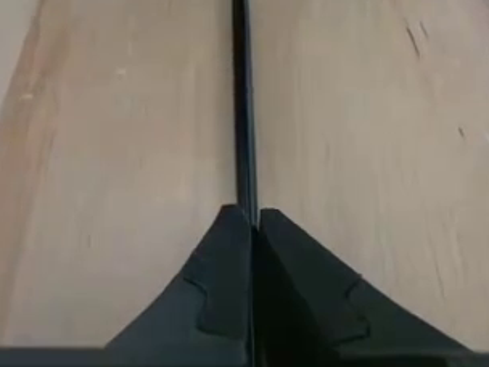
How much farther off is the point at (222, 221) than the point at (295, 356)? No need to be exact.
2 cm.
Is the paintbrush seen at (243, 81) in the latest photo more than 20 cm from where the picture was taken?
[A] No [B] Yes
A
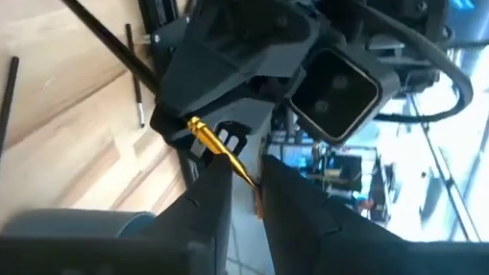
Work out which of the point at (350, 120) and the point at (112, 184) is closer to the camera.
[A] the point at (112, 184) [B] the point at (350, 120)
B
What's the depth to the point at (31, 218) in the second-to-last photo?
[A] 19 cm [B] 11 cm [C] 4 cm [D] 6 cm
B
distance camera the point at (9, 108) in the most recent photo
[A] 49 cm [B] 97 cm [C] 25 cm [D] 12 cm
C
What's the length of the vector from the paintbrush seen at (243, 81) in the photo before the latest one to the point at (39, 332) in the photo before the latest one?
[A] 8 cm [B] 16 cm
A
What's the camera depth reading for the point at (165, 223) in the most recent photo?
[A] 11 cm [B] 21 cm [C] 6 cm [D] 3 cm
C
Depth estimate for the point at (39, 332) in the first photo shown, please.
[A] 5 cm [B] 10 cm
B
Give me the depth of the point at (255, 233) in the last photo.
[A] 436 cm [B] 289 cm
A
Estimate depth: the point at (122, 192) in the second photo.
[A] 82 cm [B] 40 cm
B
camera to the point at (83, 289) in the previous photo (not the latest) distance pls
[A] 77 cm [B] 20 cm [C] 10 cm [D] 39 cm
C
